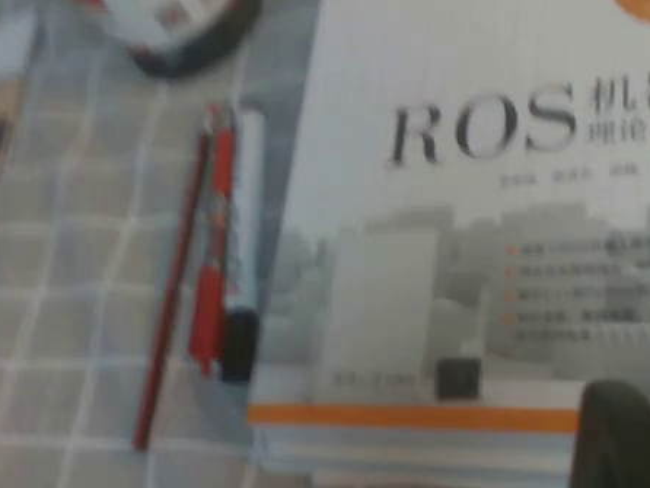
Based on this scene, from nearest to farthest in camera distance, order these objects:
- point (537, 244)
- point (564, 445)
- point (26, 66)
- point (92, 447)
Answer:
1. point (564, 445)
2. point (537, 244)
3. point (92, 447)
4. point (26, 66)

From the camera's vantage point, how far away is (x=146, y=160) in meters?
0.460

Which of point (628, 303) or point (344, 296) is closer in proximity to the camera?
point (628, 303)

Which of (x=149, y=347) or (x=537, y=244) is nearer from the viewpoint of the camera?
(x=537, y=244)

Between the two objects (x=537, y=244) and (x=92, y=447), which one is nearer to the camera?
(x=537, y=244)

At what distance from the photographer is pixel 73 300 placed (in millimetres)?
433

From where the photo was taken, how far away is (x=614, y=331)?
28.0 centimetres

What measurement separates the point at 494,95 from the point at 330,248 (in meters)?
0.085

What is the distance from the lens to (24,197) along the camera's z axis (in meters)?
0.485

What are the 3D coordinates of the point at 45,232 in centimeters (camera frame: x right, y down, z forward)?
(-14.7, -0.6, 46.5)

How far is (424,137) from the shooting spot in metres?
0.344

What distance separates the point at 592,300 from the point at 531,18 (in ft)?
0.404

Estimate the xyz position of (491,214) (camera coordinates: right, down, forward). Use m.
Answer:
(0.059, -0.010, 0.317)

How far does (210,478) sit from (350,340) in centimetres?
9.2

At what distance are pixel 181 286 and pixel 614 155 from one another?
20.0cm

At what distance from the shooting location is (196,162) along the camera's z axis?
441 mm

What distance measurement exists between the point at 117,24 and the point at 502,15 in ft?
0.648

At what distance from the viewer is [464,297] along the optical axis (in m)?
0.306

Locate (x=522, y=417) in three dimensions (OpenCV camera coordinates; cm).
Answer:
(6.3, 5.5, 28.0)

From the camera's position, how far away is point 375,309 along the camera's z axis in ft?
1.047

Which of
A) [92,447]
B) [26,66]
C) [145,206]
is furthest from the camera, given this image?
[26,66]

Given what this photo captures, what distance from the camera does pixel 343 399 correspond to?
12.13 inches
